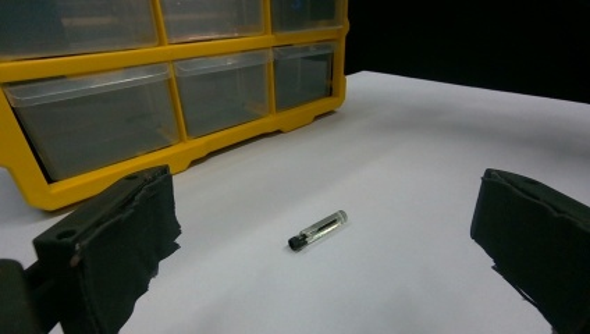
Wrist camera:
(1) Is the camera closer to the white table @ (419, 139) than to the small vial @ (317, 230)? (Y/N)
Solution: N.
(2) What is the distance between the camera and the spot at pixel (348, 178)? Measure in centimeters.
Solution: Approx. 29.3 cm.
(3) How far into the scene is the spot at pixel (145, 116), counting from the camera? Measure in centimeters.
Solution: Approx. 28.0 cm.
